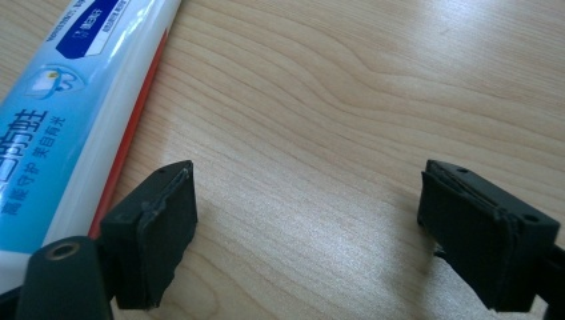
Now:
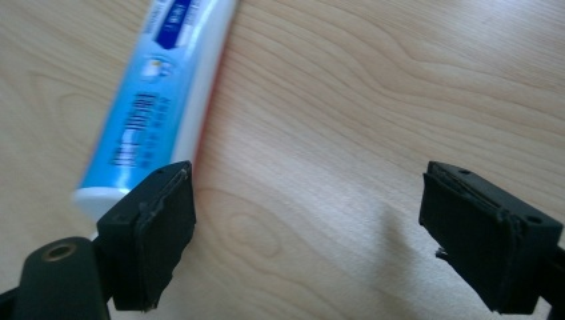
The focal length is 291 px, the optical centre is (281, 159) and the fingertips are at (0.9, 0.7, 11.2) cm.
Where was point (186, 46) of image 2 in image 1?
[98, 56]
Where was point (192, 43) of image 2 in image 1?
[112, 52]
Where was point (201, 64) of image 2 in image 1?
[122, 77]
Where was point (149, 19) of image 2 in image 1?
[57, 25]
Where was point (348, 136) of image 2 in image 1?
[302, 159]
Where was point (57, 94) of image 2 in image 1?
out of view
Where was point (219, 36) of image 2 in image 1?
[147, 47]
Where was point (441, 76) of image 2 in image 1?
[404, 89]
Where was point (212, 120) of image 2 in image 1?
[138, 145]
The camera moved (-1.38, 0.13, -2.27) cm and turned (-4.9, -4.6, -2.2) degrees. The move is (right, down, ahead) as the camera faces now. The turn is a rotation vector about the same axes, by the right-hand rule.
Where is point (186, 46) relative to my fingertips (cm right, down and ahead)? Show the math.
In image 1: (98, 56)
Lens distortion: small
With the camera's turn undone = (98, 56) rotated by (4.9, 4.6, 2.2) degrees = (128, 26)
Parallax in x = 128 - 186 = -58 px
Pixels from centre = 128 - 281 = -153 px
Depth = (focal length * move right - pixels from centre * move ahead) / parallax = (291 * (-1.38) - (-153) * (-2.27)) / (-58) = (-401.58 - 347.31) / (-58) = -748.89 / (-58) = 12.9 cm
Right of the camera = (x - centre x) * depth / focal length = (186 - 281) * 12.9 / 291 = -4.2 cm
Down from the camera = (y - centre y) * depth / focal length = (46 - 159) * 12.9 / 291 = -5.0 cm
Offset = (right, down, depth) - fingertips = (-4.2, -5.0, 12.9) - (0.9, 0.7, 11.2) = (-5.1, -5.7, 1.7) cm
Between the fingers? no
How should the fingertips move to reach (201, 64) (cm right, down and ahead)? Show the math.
In image 1: (122, 77)
Lens distortion: small
With the camera's turn undone = (122, 77) rotated by (4.9, 4.6, 2.2) degrees = (151, 48)
Parallax in x = 151 - 201 = -50 px
Pixels from centre = 151 - 281 = -130 px
Depth = (focal length * move right - pixels from centre * move ahead) / parallax = (291 * (-1.38) - (-130) * (-2.27)) / (-50) = (-401.58 - 295.1) / (-50) = -696.68 / (-50) = 13.9 cm
Right of the camera = (x - centre x) * depth / focal length = (201 - 281) * 13.9 / 291 = -3.8 cm
Down from the camera = (y - centre y) * depth / focal length = (64 - 159) * 13.9 / 291 = -4.5 cm
Offset = (right, down, depth) - fingertips = (-3.8, -4.5, 13.9) - (0.9, 0.7, 11.2) = (-4.7, -5.2, 2.7) cm
Between the fingers? no
